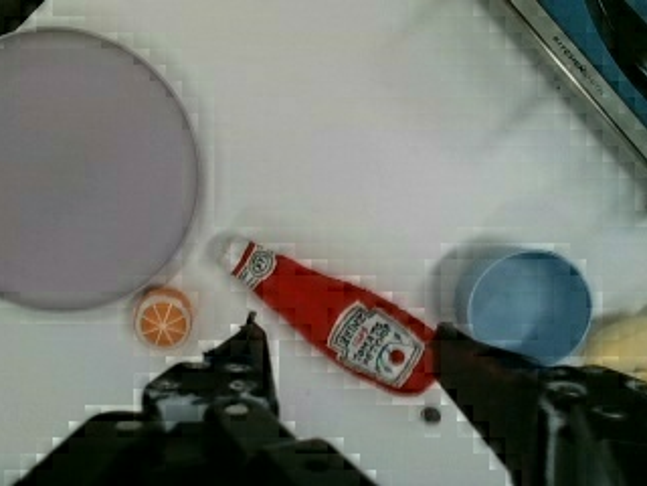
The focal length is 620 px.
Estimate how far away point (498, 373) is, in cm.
14.5
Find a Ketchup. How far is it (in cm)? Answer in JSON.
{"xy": [330, 316], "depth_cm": 53.3}
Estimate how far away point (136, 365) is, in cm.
55.3
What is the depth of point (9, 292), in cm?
53.7
